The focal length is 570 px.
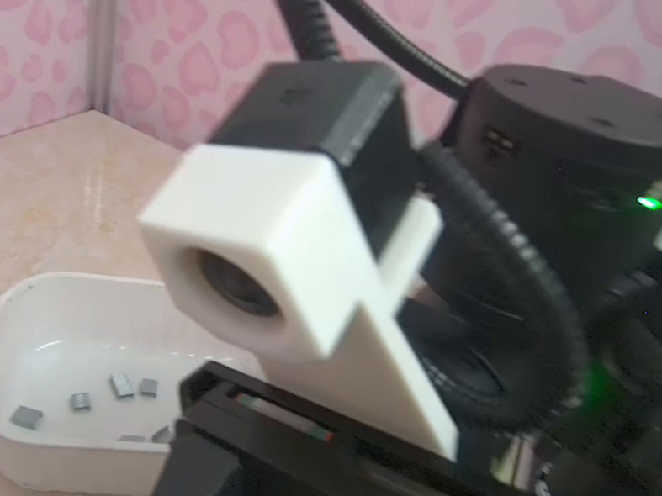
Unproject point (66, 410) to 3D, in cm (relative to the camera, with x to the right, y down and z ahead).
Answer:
(-20.1, 11.6, 39.1)

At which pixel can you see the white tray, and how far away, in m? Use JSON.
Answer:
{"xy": [27, 462], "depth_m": 0.310}

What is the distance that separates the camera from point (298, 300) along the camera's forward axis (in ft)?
0.29

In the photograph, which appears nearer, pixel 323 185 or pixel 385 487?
pixel 323 185

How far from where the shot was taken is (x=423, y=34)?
2.386ft

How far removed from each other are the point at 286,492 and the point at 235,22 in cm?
76.2

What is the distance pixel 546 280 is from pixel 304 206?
72 mm

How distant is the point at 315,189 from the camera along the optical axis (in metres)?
0.09

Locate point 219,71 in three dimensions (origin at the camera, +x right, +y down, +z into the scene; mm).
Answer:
(-170, -242, 832)

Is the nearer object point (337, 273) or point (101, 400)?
point (337, 273)

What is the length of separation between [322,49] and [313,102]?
4.2 cm

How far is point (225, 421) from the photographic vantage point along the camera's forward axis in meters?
0.14

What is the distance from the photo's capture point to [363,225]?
0.10 meters

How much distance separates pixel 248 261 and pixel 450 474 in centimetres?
7.6

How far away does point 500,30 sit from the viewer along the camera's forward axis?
0.70 metres

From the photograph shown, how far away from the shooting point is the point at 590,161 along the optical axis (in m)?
0.16

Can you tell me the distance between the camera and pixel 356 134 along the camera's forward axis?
3.83 inches

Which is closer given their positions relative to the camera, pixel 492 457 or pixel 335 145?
pixel 335 145
